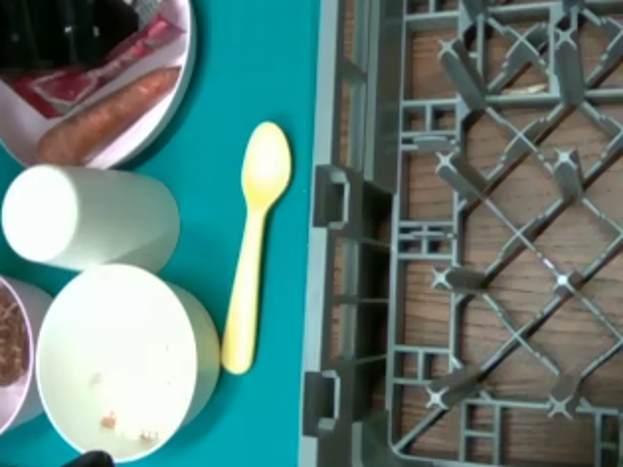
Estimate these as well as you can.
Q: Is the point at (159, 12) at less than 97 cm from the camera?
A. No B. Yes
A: B. Yes
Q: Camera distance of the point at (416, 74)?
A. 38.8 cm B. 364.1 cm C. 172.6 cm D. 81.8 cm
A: A. 38.8 cm
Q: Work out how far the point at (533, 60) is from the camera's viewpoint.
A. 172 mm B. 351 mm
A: B. 351 mm
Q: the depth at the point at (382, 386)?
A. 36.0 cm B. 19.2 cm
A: A. 36.0 cm
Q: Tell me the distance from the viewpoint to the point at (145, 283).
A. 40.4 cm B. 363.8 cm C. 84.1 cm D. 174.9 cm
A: A. 40.4 cm
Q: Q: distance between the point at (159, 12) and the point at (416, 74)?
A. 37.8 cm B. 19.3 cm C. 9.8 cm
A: B. 19.3 cm
